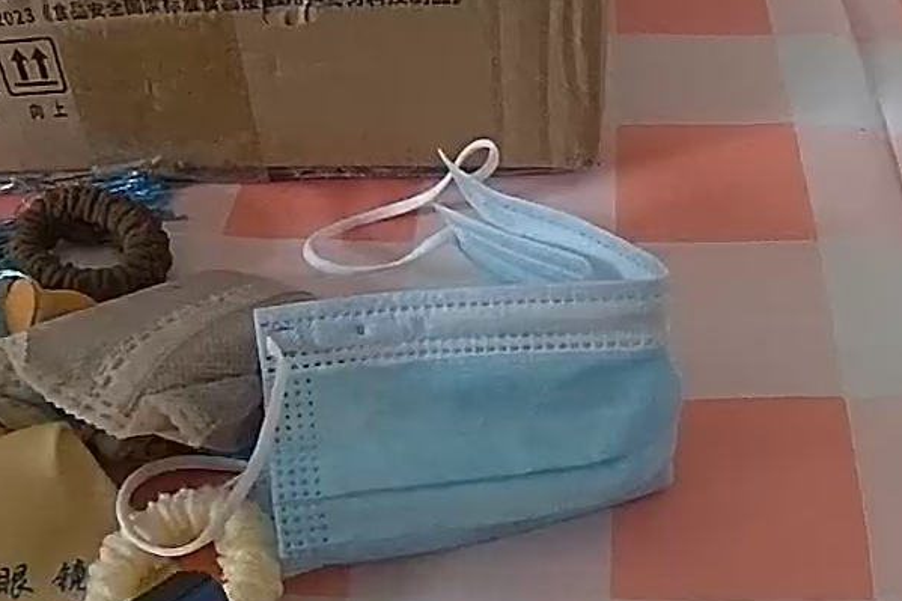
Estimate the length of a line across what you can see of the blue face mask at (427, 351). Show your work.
Real size ≈ 8.1 cm
Edge pixels: (268, 386), (665, 300)
Apparent size = √((665 - 268)² + (386 - 300)²) = 406 px
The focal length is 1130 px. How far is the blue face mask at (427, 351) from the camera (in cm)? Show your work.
Depth = focal length × real size / apparent size = 1130 × 8.1 / 406 = 22.5 cm
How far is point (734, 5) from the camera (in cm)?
40.1
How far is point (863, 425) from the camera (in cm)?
26.3
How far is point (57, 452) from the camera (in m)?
0.23
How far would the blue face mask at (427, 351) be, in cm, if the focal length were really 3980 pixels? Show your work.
Depth = focal length × real size / apparent size = 3980 × 8.1 / 406 = 79.4 cm
